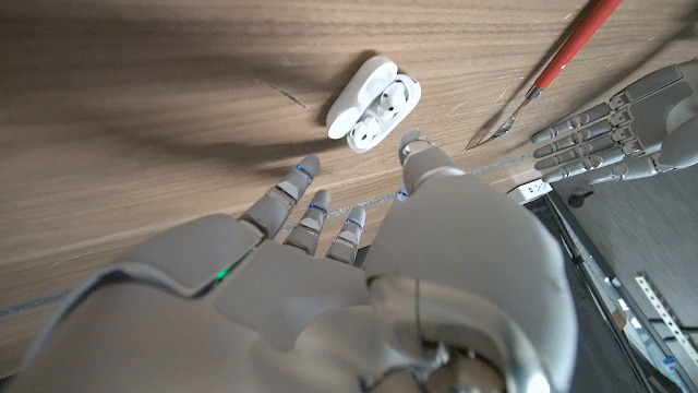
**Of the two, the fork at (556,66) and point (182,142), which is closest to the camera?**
Point (182,142)

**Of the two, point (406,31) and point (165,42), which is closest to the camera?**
Point (165,42)

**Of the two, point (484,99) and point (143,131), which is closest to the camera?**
Point (143,131)

